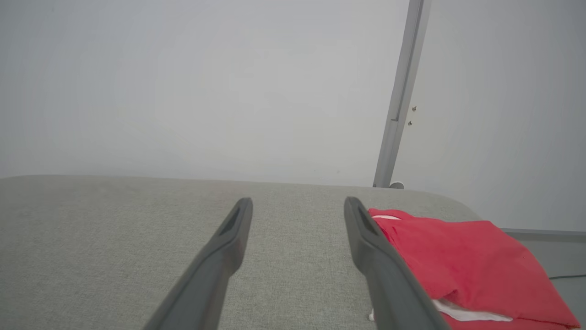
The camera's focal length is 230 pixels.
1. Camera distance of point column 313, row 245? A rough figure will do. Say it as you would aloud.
thirty centimetres
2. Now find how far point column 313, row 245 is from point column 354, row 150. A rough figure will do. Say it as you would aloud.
thirty-eight centimetres
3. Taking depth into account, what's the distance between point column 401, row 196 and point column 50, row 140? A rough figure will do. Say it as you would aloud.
ninety centimetres
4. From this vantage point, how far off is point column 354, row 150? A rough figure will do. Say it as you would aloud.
sixty-two centimetres
